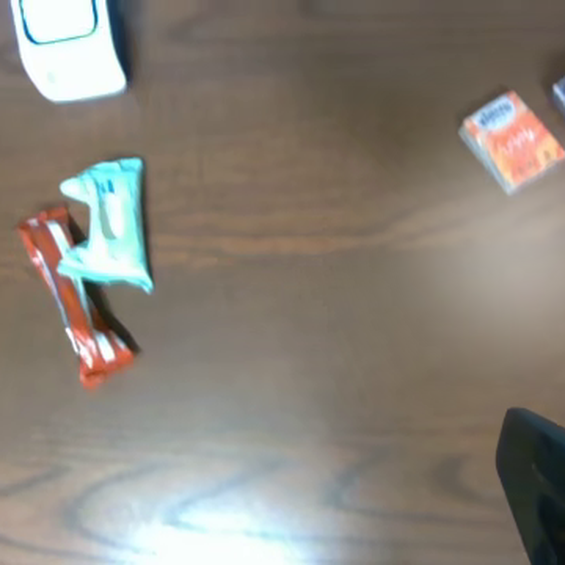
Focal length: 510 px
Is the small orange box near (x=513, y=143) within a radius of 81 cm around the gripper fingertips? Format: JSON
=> {"answer": true}
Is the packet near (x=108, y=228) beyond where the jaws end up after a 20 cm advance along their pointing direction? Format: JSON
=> {"answer": true}
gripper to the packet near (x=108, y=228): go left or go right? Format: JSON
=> {"answer": "left"}
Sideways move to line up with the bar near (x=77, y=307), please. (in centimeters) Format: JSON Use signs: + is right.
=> {"right_cm": -13.4}
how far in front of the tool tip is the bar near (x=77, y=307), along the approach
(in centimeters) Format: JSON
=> {"answer_cm": 32.9}
